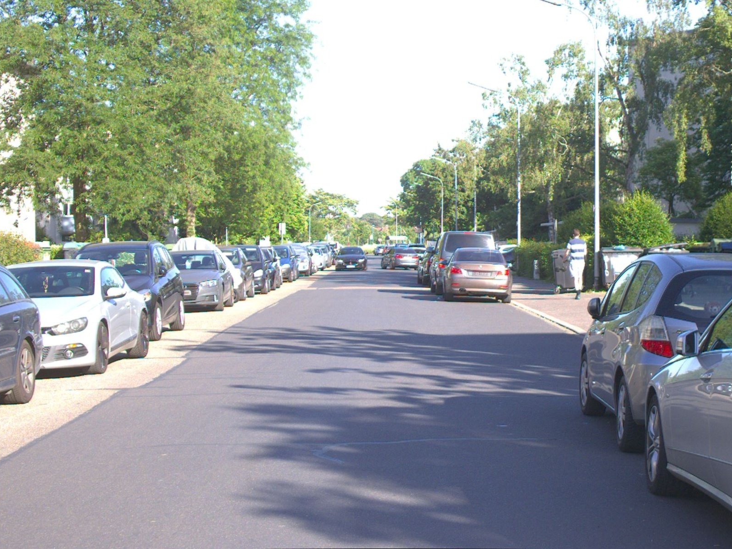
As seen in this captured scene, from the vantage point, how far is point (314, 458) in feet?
36.5

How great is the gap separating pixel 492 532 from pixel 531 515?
0.49m

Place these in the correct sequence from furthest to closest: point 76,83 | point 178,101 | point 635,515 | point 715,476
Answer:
point 178,101
point 76,83
point 635,515
point 715,476

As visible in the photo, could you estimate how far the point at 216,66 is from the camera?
207 ft

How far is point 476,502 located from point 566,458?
2248 millimetres

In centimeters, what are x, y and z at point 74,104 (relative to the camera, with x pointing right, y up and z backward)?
(-1133, 657, -6097)

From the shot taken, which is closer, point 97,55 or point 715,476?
point 715,476

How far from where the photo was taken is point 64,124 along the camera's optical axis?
2521 inches

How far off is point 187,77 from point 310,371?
154 feet

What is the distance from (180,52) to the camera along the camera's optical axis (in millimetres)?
64236

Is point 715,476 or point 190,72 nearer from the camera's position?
point 715,476

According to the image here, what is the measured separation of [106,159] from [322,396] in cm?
4648

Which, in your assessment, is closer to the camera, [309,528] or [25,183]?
[309,528]

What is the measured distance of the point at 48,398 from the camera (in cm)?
1603

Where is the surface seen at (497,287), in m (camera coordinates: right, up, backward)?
(3.48, -0.34, -41.42)

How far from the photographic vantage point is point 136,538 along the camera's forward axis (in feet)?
27.0

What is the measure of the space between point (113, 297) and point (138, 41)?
4508cm

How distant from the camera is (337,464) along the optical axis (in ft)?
36.0

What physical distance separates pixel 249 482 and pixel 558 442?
3.26 meters

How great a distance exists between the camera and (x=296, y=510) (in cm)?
909

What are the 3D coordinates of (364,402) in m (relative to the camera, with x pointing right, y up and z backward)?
(-0.01, -1.24, -15.28)

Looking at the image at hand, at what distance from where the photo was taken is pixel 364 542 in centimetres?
814

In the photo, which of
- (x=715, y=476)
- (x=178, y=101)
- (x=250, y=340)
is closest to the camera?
(x=715, y=476)
